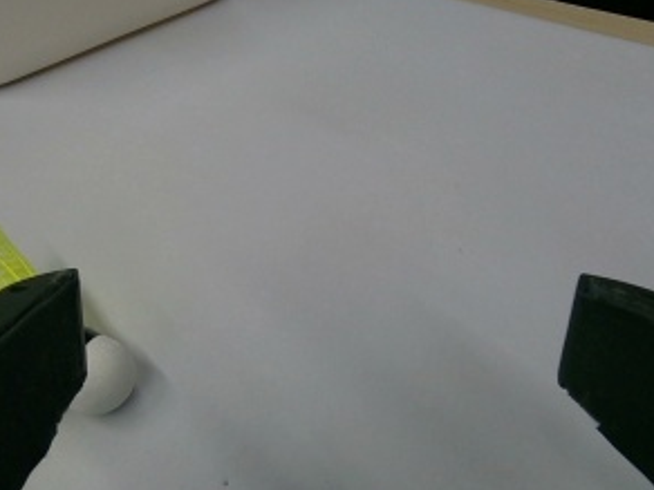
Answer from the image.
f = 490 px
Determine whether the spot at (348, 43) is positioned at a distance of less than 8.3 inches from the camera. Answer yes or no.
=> no
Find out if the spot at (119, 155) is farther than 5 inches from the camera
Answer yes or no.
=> yes
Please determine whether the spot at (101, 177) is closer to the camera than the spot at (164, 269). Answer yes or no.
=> no
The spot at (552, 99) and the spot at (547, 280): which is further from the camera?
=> spot at (552, 99)
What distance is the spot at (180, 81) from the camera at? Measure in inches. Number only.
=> 12.8
